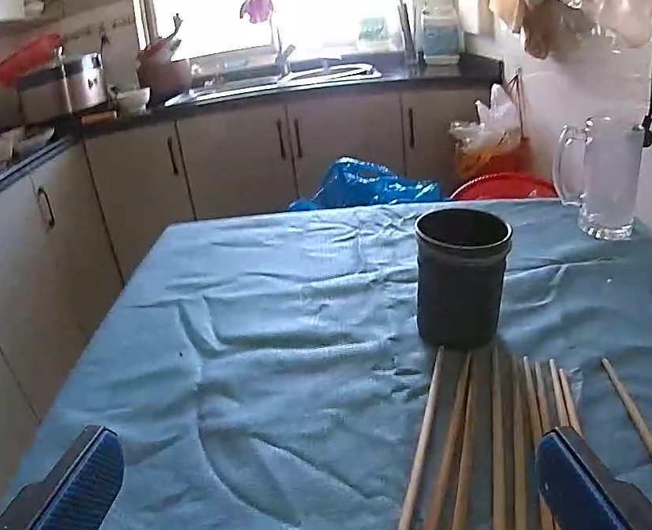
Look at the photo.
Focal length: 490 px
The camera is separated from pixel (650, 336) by 15 inches.
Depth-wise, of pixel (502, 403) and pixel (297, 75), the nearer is pixel (502, 403).
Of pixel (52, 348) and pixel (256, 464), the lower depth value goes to pixel (256, 464).
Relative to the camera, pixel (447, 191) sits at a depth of 64 inches.
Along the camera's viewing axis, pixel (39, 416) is 45 inches out.
